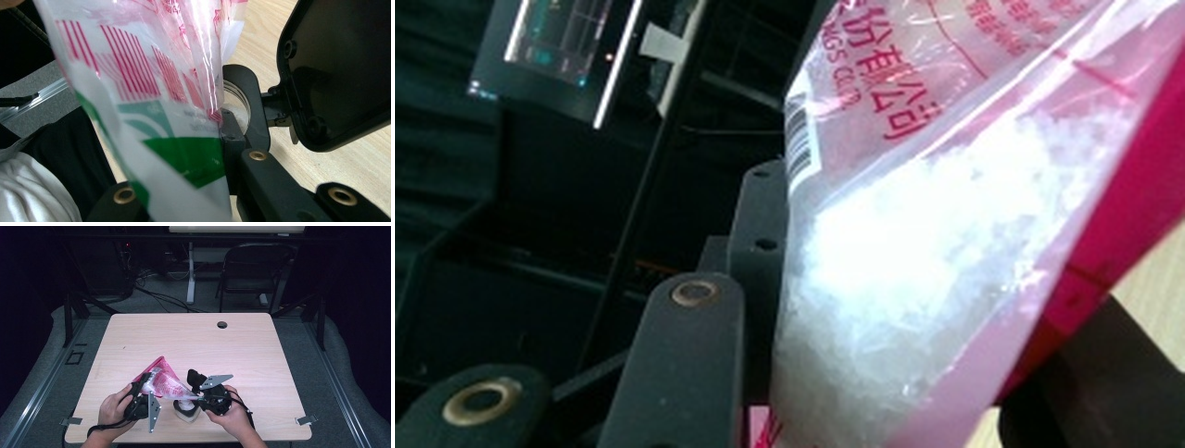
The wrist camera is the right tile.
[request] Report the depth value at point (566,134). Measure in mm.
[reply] The camera is 1548 millimetres from point (566,134).
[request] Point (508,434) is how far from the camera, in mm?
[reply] Maybe 56 millimetres.
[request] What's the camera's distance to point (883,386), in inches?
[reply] That's 2.7 inches.
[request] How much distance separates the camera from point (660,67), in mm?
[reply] Depth: 1387 millimetres.
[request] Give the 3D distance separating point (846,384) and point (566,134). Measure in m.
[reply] 1.619 metres
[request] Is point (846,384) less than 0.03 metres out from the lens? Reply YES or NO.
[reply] NO.
